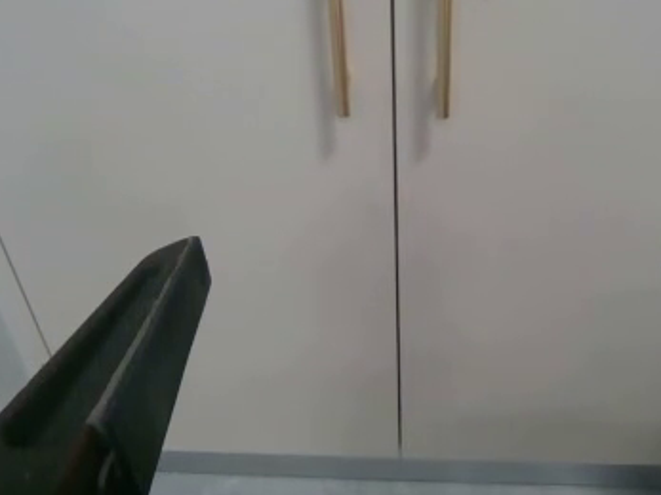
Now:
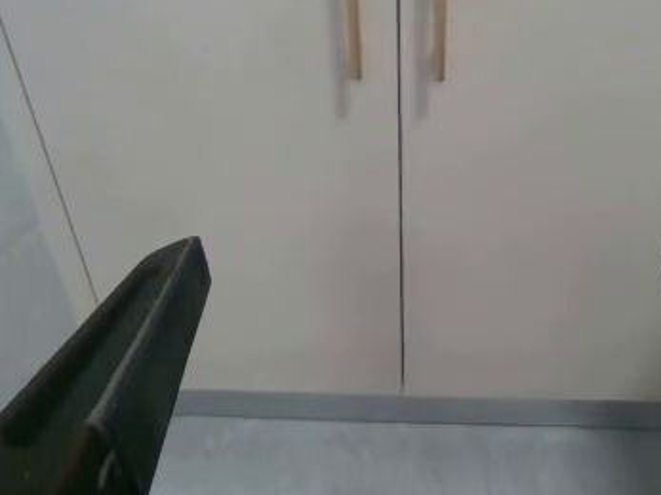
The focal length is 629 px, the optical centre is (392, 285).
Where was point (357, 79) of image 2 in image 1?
[343, 112]
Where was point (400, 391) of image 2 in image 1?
[398, 451]
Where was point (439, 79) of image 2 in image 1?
[442, 113]
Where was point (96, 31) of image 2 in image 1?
[32, 57]
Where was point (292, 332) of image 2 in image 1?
[274, 391]
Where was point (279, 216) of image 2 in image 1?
[256, 266]
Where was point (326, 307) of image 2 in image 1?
[313, 365]
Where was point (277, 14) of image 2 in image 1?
[247, 36]
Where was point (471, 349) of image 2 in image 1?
[478, 409]
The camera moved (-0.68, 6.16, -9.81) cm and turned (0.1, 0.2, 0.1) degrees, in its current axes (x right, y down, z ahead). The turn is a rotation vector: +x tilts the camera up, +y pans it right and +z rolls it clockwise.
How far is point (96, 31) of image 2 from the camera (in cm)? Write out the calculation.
Match in image 1: (32, 57)
Lens distortion: small
Without the rotation = (32, 57) rotated by (-0.1, -0.2, -0.1) degrees = (29, 58)
Shift in x = 29 - 96 = -67 px
Pixels from centre = 29 - 392 = -363 px
Depth = (focal length · move right - pixels from centre · move ahead) / shift = (629 · (-0.68) - (-363) · (-9.81)) / (-67) = (-427.72 - 3561.03) / (-67) = -3988.75 / (-67) = 59.5 cm
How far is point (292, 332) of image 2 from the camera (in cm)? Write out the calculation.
Match in image 1: (274, 391)
Lens distortion: small
Without the rotation = (274, 391) rotated by (-0.1, -0.2, -0.1) degrees = (272, 392)
Shift in y = 392 - 332 = 60 px
Pixels from centre = 392 - 285 = 107 px
Depth = (focal length · move down - pixels from centre · move ahead) / shift = (629 · 6.16 - 107 · (-9.81)) / 60 = (3874.64 - (-1049.67)) / 60 = 4924.31 / 60 = 82.1 cm
